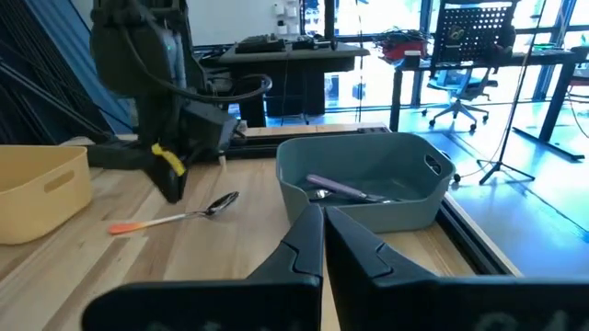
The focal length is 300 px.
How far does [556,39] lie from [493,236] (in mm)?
2615

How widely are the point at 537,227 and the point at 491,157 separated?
3.049ft

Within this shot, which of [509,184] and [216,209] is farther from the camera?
[509,184]

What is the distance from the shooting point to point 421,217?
0.346m

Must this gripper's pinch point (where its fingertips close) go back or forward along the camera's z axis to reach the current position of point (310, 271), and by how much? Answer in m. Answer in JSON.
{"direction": "back", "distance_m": 0.049}

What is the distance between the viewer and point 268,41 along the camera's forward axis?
950 mm

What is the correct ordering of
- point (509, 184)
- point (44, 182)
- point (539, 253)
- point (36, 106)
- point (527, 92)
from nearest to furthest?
point (44, 182) → point (539, 253) → point (509, 184) → point (36, 106) → point (527, 92)

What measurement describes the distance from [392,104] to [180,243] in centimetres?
241.0

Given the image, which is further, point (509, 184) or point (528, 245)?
point (509, 184)

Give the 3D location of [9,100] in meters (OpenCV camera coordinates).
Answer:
(-2.219, -0.495, 2.252)

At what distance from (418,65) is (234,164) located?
74.35 inches

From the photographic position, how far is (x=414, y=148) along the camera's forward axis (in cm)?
42.5

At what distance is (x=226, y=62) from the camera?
876mm

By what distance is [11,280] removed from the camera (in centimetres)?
31.5

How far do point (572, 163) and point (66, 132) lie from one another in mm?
4190

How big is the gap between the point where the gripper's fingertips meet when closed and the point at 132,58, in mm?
227

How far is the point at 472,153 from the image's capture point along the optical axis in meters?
2.532

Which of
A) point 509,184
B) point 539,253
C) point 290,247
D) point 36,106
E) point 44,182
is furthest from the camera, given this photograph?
point 36,106

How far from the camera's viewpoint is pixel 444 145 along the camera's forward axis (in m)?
2.699

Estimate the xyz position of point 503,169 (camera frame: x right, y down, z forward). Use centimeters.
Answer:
(155.6, 3.2, 226.1)

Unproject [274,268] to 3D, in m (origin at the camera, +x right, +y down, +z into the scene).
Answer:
(-0.005, 0.021, 0.061)

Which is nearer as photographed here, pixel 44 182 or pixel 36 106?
pixel 44 182

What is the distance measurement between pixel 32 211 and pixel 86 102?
271.3cm

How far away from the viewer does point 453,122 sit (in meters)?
3.155

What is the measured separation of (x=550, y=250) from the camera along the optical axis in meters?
1.490

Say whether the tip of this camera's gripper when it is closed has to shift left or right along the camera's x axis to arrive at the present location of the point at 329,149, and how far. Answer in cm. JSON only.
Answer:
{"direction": "right", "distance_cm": 3.2}

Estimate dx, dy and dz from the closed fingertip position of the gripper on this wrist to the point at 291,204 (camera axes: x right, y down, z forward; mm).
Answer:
(-21, 26, 233)
